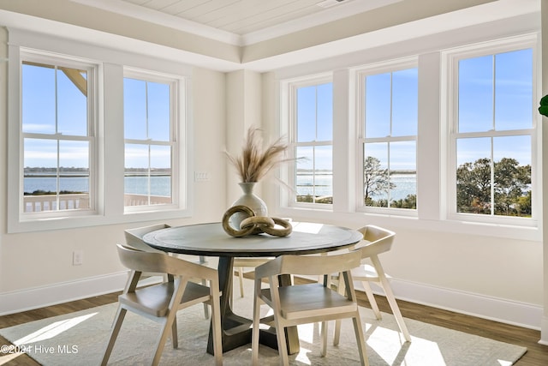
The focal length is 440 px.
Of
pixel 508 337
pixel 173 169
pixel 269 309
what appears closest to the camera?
pixel 508 337

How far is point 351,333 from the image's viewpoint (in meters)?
3.27

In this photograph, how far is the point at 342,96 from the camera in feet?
15.5

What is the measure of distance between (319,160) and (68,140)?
2661 mm

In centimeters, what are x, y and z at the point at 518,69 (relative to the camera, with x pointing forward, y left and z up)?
(363, -200, 93)

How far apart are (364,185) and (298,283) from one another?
49.7 inches

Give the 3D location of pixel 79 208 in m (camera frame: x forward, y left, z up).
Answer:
(4.36, 1.91, -0.25)

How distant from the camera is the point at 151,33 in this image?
13.8 ft

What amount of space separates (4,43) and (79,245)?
6.18 feet

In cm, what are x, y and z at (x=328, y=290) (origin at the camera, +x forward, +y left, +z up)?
(273, -34, -66)

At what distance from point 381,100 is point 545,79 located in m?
1.65

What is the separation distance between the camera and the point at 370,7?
3875mm

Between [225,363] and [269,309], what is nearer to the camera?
[225,363]

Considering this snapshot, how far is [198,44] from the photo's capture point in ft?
15.2

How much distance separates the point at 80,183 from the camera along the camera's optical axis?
434 centimetres

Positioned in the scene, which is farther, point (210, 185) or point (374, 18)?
point (210, 185)

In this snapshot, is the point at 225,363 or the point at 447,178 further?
the point at 447,178

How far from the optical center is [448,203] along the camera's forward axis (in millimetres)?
4047

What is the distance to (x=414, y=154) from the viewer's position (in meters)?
4.29

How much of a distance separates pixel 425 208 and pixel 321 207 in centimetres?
133

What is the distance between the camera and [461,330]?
3363 millimetres

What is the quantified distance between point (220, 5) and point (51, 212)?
8.09ft

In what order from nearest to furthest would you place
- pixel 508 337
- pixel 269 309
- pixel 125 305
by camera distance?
pixel 125 305, pixel 508 337, pixel 269 309
